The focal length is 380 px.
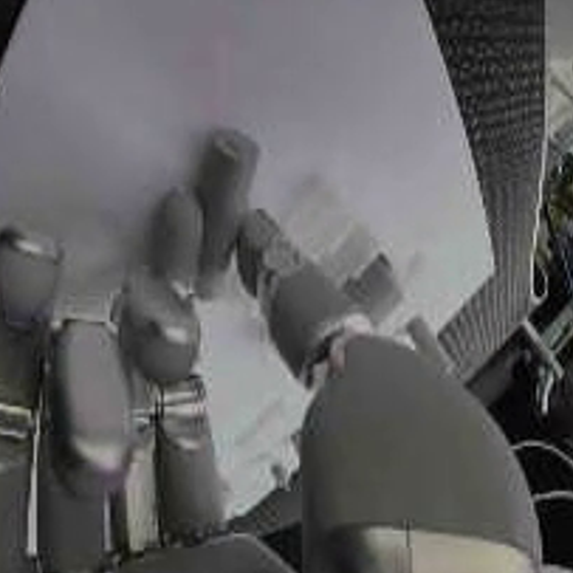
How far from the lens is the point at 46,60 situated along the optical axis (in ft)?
0.253

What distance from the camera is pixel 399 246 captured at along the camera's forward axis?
22.1 centimetres

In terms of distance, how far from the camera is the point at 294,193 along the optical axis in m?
0.151

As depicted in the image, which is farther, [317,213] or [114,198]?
[317,213]

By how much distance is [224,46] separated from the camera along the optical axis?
0.333 ft

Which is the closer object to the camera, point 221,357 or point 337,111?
point 337,111

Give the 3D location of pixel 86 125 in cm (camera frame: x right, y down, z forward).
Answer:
(-5.5, -3.7, 9.3)

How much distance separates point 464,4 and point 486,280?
292mm

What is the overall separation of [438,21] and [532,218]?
0.976ft

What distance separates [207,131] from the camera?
0.115 metres

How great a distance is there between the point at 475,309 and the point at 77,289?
0.423m

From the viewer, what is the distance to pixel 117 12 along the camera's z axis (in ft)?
0.265

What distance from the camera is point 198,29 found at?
0.312 feet

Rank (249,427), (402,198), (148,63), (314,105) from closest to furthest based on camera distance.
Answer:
(148,63) < (314,105) < (402,198) < (249,427)

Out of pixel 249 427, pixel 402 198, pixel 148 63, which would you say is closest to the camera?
pixel 148 63

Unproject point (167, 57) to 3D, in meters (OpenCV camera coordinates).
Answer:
(-0.031, -0.051, 0.095)

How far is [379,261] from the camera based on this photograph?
18.1cm

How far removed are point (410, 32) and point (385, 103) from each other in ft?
0.082

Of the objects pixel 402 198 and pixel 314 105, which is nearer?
pixel 314 105

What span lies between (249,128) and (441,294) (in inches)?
9.79

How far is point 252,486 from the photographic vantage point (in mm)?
386

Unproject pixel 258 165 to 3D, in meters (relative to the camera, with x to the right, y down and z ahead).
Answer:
(-0.010, -0.035, 0.133)
